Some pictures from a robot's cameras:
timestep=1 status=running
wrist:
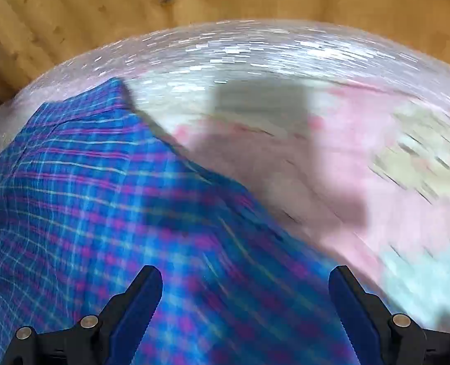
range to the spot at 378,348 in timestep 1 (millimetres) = 51
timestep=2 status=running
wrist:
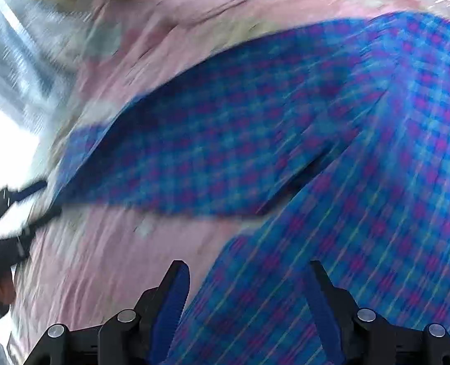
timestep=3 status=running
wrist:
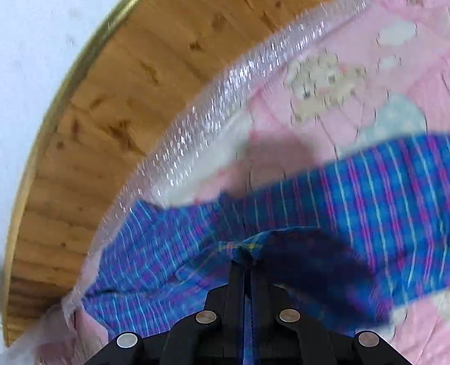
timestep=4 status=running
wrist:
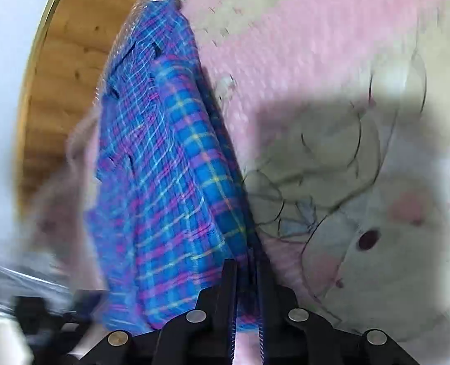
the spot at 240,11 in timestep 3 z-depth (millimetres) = 309
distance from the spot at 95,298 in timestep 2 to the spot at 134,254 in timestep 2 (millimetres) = 72
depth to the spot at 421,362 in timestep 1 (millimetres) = 39
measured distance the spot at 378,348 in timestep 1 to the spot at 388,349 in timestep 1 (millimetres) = 3
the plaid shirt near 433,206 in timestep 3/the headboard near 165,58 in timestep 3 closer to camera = plaid shirt
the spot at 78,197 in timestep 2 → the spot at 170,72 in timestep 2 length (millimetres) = 172
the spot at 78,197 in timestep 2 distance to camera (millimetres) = 257
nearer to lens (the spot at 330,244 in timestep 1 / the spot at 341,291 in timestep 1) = spot at 341,291 in timestep 1
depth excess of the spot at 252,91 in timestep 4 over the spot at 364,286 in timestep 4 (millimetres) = 74
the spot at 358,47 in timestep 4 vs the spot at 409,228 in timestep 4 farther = spot at 358,47 in timestep 4
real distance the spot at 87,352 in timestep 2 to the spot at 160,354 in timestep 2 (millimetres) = 23
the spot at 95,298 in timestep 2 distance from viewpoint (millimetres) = 216
